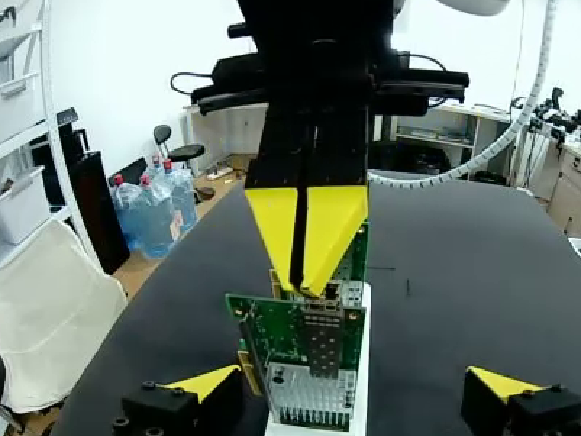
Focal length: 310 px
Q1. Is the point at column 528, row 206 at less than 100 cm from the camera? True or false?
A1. true

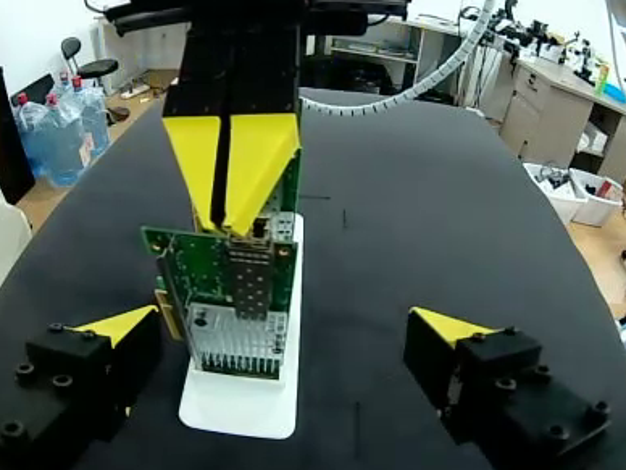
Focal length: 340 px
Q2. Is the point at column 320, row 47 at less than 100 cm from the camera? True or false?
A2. false

